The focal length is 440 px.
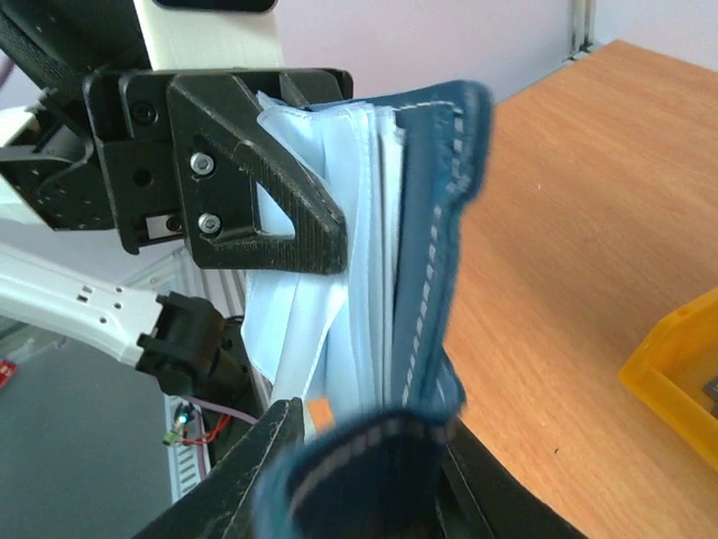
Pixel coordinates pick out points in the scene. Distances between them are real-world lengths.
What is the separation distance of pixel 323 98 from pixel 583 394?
14.96 inches

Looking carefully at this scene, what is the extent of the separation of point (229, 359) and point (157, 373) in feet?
0.274

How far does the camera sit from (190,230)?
152 millimetres

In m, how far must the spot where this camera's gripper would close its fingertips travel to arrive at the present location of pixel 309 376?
0.029

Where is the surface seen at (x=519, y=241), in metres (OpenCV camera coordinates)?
(0.200, -0.029, 0.537)

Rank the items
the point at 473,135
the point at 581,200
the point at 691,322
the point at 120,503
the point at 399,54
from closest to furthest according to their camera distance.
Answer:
the point at 473,135 → the point at 691,322 → the point at 120,503 → the point at 581,200 → the point at 399,54

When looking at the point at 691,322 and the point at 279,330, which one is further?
the point at 691,322

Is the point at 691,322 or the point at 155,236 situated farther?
the point at 691,322

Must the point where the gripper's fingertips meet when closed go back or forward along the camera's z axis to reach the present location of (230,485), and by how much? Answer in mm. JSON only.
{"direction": "back", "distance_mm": 35}

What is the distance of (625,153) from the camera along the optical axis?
0.570 meters

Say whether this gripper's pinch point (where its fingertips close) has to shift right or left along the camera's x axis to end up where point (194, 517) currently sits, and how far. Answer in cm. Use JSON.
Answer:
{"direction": "left", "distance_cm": 2.1}

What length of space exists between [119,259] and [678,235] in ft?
2.553

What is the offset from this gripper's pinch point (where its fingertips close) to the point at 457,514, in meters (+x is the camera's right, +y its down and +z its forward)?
(0.012, -0.003, -0.041)

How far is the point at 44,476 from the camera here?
21.52 inches

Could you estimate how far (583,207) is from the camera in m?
0.538

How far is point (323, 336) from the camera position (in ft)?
0.384

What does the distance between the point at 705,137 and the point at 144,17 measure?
648mm

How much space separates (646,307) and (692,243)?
9.6 cm

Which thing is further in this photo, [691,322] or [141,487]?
[141,487]

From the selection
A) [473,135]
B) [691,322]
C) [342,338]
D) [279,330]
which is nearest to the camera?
[473,135]

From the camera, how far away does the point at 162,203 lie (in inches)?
6.38

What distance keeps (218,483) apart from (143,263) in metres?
0.761

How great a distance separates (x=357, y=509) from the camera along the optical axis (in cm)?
7.2

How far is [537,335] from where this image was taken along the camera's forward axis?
45.6cm

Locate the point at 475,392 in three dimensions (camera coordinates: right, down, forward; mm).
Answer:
(119, 126, 440)

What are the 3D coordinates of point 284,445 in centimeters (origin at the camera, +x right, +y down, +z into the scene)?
(-1.2, 2.9, 7.1)

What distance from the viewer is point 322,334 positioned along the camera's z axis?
118 mm
